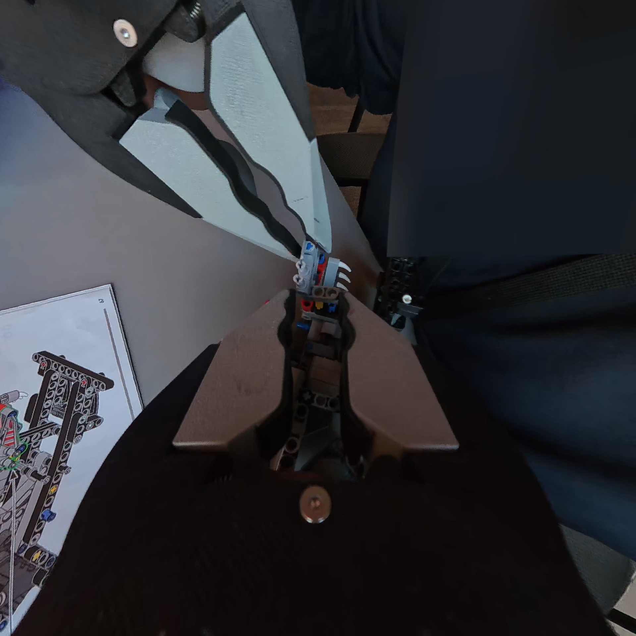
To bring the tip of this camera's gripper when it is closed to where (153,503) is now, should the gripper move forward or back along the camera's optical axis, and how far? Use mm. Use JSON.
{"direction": "back", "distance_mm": 99}

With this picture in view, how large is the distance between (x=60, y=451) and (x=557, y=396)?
0.279 m

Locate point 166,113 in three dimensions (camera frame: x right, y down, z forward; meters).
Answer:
(-0.056, -0.075, 0.098)

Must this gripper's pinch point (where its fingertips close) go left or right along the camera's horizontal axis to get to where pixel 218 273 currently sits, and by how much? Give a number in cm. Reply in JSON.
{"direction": "left", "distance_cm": 7.7}

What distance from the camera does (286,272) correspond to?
22.1 cm

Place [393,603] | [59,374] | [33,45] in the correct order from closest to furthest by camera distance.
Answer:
[393,603], [33,45], [59,374]

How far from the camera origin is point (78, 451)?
0.487 feet

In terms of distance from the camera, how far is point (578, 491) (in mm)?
154

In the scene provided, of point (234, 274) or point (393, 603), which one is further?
point (234, 274)

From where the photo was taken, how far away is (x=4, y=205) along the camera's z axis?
0.618 ft

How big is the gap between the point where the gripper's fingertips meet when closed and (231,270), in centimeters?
9.2

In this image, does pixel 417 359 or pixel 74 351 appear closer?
pixel 417 359

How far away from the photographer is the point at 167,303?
7.47 inches

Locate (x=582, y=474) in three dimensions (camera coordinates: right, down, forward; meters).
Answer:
(0.149, 0.088, 0.150)

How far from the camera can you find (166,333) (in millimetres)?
183

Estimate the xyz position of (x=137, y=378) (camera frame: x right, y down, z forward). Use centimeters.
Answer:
(-11.4, 3.8, 16.9)

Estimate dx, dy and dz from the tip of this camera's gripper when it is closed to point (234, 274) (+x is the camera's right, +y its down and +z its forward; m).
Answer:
(-0.065, -0.020, 0.057)

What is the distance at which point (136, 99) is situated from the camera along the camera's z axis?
0.306 ft

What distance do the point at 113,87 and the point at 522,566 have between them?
0.533ft

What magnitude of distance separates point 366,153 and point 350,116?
4.805 ft

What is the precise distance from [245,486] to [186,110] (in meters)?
0.136

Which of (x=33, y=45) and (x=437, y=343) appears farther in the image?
(x=437, y=343)

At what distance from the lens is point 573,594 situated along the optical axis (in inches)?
1.69

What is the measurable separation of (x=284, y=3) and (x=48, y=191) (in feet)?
0.740

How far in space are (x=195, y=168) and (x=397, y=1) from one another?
0.236 meters

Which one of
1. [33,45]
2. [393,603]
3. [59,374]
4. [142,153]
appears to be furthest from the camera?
[59,374]

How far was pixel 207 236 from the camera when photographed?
0.709 ft
